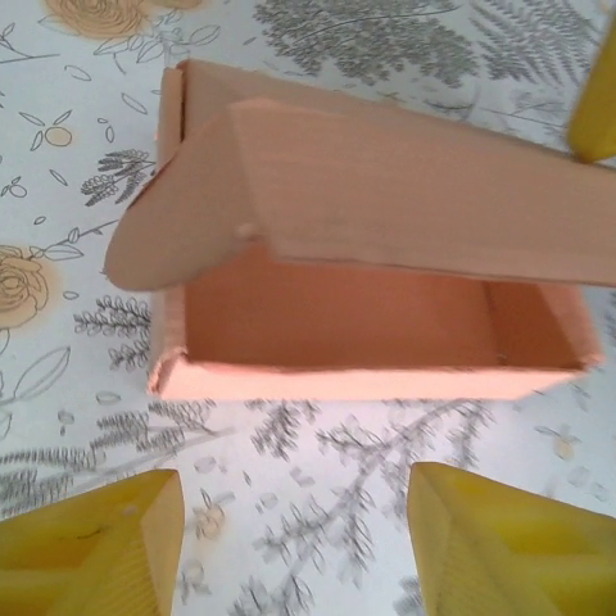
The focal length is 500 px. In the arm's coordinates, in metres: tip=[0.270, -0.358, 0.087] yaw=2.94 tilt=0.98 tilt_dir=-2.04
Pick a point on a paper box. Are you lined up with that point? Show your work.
Paper box: pixel (372, 321)
Going straight down, the gripper lands at: (213, 520)
Gap right in the picture ~ 0.059 m
Gap up in the picture ~ 0.073 m
Picture right, in the arm's axes = (cos(yaw), sin(yaw)) = (cos(2.94), sin(2.94)) = (-0.980, 0.200)
Picture up, in the arm's axes = (-sin(yaw), cos(yaw)) = (-0.200, -0.980)
Move = gap right * picture right + gap up * picture up = 0.059 * (-0.980, 0.200) + 0.073 * (-0.200, -0.980) = (-0.072, -0.060) m
Goal = tip + move = (0.270, -0.358) + (-0.072, -0.060) = (0.198, -0.418) m
Length of the move = sqrt((-0.072)**2 + (-0.060)**2) = 0.094 m
Lined up (within 0.02 m)? 0.094 >= 0.02, so no
